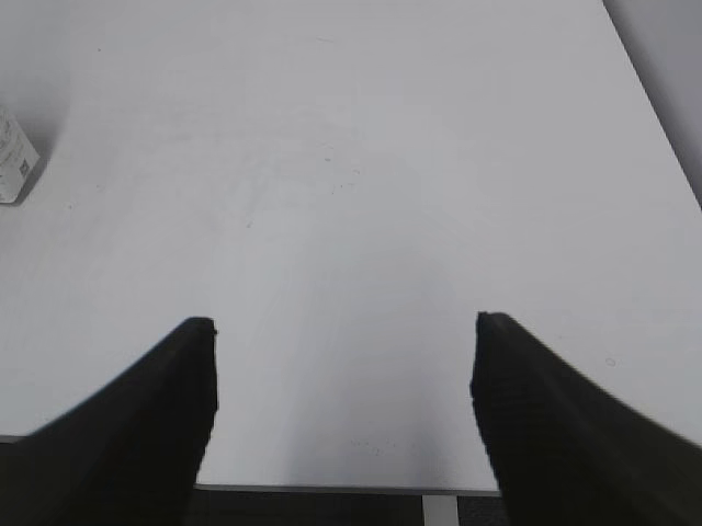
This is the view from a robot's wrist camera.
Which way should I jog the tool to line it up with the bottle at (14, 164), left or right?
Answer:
Left for the bottle at (14, 164).
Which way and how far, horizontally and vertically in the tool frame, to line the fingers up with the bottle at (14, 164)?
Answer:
It's 9.9 inches left and 1.7 inches down.
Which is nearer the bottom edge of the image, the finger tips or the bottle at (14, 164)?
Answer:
The finger tips are closer to the bottom edge than the bottle at (14, 164).
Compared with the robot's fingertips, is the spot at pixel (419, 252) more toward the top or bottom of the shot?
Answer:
The spot at pixel (419, 252) is closer to the top edge than the robot's fingertips.
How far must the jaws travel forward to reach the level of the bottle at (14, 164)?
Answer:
Looks like 12.3 inches.
